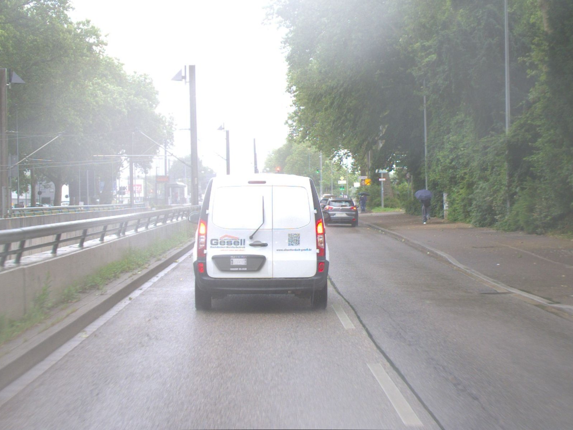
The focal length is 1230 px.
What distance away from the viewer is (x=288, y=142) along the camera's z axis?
14938mm

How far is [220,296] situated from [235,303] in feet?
0.79

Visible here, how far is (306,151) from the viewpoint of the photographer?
49.4 feet

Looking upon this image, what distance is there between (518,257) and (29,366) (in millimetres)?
19381

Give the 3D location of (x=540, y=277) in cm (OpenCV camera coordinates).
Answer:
(465, 113, 2252)

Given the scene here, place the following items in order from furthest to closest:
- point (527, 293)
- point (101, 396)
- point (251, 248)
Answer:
point (527, 293) → point (251, 248) → point (101, 396)

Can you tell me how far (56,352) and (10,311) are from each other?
2.40 ft

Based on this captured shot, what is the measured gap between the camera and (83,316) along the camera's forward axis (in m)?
14.1

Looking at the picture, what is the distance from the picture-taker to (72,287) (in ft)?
52.6

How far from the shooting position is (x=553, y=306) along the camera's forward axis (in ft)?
56.3

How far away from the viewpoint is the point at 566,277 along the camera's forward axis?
22.3 meters

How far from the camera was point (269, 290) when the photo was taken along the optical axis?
1491 cm

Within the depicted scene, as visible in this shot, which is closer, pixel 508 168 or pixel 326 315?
pixel 326 315

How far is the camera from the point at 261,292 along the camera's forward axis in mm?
14970

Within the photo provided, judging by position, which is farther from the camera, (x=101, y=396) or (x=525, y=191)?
(x=525, y=191)

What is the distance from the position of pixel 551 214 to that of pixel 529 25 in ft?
46.2

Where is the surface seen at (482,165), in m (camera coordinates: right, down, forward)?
(8.82, -2.22, 55.20)

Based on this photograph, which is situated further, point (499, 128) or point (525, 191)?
point (499, 128)

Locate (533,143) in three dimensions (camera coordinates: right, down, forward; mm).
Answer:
(8703, -2501, 43213)

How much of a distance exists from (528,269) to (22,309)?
14.4 m

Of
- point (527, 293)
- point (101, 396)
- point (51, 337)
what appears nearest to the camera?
point (101, 396)

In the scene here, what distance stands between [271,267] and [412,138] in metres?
62.8

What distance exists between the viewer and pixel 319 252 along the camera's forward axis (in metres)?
15.0
